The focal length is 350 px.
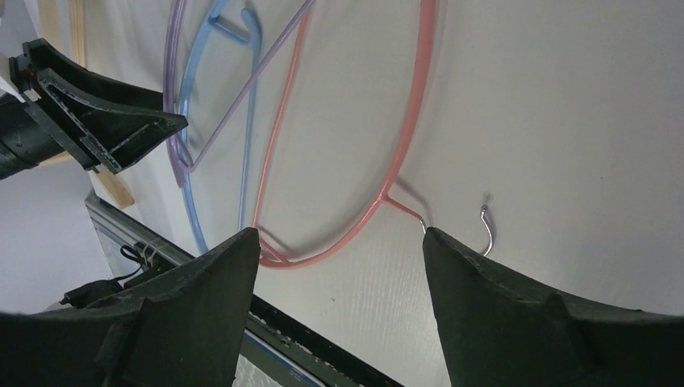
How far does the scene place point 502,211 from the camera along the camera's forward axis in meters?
0.224

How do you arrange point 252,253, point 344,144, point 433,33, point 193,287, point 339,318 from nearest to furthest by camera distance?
point 193,287 < point 252,253 < point 433,33 < point 344,144 < point 339,318

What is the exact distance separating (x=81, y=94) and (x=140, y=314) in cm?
30.9

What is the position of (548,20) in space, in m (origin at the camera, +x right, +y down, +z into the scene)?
(0.101, -0.086, 0.172)

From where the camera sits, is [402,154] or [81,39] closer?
[402,154]

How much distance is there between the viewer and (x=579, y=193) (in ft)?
0.636

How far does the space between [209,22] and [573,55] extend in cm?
28.4

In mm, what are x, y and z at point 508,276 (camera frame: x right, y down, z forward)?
(44, 22, 93)

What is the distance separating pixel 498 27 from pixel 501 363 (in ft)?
0.569

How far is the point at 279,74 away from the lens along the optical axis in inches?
11.30

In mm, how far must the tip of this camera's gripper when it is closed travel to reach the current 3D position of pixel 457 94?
121

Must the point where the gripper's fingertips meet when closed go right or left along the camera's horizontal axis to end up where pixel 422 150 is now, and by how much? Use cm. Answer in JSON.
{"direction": "right", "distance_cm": 5.5}

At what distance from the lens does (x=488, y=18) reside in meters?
0.186

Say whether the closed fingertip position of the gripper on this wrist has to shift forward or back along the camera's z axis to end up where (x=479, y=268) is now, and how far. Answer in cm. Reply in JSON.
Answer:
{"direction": "back", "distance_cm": 5.2}

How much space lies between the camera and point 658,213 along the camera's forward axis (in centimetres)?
17.6

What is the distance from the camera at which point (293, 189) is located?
1.097 ft

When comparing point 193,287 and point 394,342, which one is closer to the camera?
point 193,287

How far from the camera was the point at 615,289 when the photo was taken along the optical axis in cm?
20.2

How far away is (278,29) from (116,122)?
0.588 ft

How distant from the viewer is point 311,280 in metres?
0.376

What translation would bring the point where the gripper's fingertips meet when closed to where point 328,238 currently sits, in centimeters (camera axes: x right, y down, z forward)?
(-1.4, 2.6, 18.4)

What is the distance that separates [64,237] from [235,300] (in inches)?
33.26

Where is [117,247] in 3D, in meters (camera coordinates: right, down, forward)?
(-0.483, 0.115, 0.732)

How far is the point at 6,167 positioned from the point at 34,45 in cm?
10.9

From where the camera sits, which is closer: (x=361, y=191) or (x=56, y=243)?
(x=361, y=191)

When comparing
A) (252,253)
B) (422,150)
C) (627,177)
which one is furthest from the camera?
(422,150)

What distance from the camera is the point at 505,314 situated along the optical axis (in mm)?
75
